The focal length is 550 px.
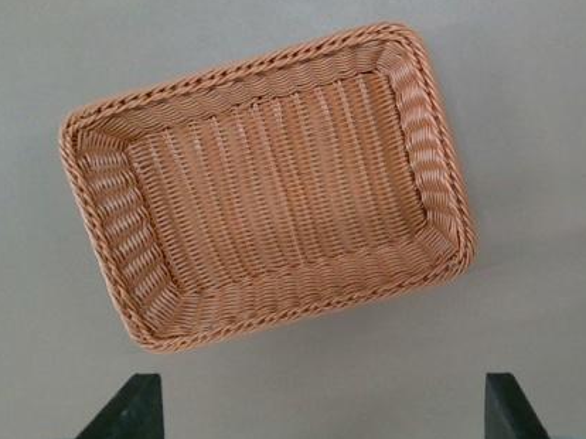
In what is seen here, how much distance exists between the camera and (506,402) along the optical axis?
13.0 centimetres

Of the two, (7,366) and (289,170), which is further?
(7,366)

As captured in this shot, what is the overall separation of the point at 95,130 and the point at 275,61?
0.591 ft

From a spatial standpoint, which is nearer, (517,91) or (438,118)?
(438,118)

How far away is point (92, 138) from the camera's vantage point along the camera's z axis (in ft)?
1.73

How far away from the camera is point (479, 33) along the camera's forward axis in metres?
0.51

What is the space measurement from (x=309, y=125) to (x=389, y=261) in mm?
156

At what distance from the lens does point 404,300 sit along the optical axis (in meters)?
0.57

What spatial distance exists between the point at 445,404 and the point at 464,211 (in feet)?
0.77

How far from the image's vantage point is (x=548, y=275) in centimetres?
55.2

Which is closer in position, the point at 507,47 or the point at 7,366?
the point at 507,47

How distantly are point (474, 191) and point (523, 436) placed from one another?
0.45 metres

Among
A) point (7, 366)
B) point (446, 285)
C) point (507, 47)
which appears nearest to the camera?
point (507, 47)

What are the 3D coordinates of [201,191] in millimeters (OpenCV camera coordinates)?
(-90, -29, 567)

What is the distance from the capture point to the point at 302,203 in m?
0.56

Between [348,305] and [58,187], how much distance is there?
31.9cm

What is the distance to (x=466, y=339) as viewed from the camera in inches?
22.71

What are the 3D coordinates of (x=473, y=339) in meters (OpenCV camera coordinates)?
(0.193, 0.128, 0.576)

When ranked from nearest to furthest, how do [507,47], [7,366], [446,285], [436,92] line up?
[436,92]
[507,47]
[446,285]
[7,366]

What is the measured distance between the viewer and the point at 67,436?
649mm

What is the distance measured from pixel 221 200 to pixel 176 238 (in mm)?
62

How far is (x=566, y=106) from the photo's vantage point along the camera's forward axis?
0.51m

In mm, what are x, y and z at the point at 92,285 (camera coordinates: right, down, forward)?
(-207, 67, 608)
